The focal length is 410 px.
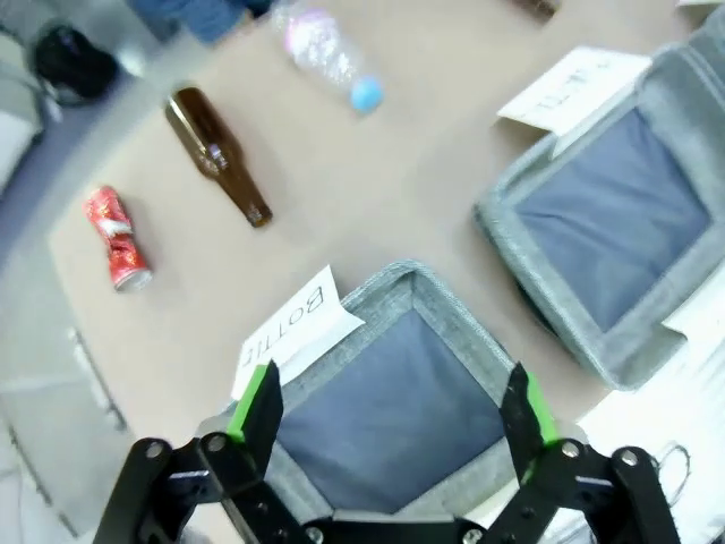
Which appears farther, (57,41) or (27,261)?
(27,261)

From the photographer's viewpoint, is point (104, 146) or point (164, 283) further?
point (104, 146)

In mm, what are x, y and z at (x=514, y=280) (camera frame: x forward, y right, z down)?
(393, 153, 3)

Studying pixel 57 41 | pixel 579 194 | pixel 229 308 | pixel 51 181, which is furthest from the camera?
pixel 51 181

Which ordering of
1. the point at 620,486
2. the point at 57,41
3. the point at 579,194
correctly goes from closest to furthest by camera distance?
the point at 620,486, the point at 579,194, the point at 57,41

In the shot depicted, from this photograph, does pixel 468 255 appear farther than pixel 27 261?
No

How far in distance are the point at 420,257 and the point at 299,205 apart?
13.9cm

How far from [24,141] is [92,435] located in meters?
1.434

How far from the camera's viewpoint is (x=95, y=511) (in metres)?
1.418

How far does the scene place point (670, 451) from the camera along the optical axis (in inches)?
18.20

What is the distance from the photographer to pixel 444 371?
0.399m

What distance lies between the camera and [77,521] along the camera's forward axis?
1.441 metres

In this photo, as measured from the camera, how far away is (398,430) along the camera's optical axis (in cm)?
40.6

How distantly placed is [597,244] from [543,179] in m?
0.087

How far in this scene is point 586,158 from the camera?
1.231 feet

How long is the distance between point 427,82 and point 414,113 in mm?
42

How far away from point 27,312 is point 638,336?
222.9 centimetres

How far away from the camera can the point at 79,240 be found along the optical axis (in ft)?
1.590

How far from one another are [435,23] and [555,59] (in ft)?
0.473

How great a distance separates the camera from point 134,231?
18.32 inches

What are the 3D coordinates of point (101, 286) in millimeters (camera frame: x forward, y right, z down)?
(475, -350, 11)

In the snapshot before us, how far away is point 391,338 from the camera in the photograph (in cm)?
40.7

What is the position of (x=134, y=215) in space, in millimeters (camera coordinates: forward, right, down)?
(466, -292, -79)
